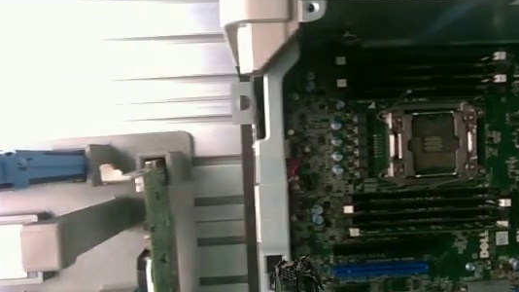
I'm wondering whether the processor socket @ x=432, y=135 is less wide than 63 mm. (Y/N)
N
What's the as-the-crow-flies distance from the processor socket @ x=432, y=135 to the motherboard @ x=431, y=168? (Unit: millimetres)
32
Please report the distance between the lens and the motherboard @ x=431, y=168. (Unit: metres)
0.367
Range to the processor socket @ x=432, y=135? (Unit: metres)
0.368
